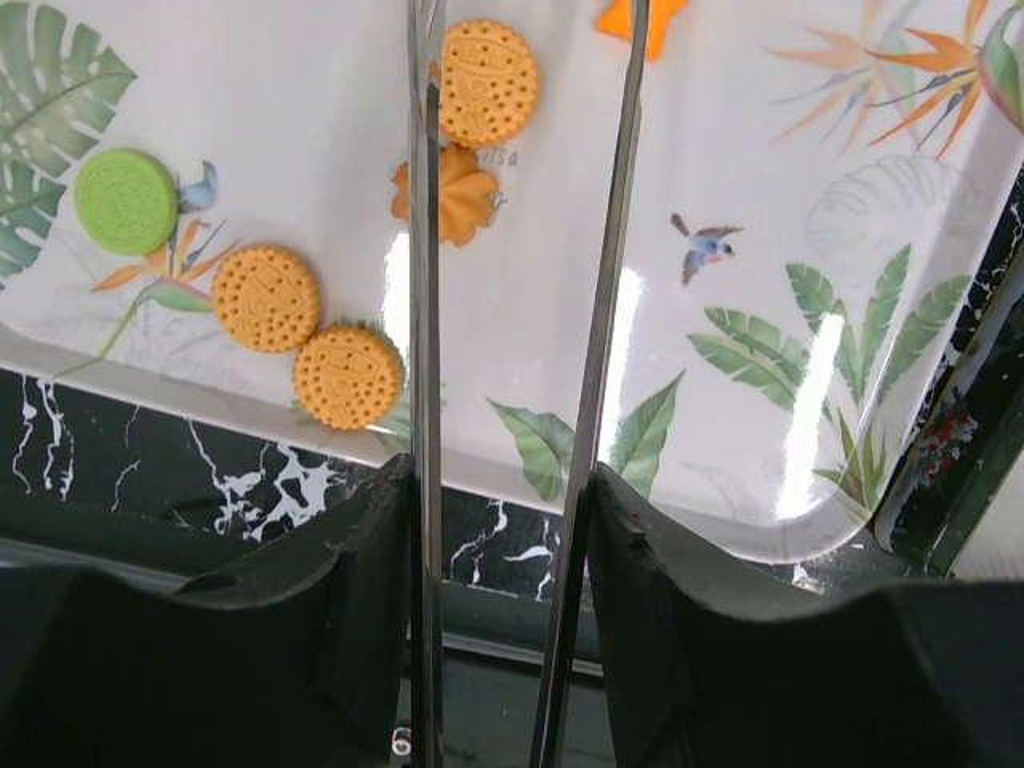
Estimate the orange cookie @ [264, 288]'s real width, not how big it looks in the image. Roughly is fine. 2 inches.
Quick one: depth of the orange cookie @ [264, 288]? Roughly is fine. 11 inches.
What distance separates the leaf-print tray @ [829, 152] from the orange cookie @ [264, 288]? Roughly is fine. 10 inches.
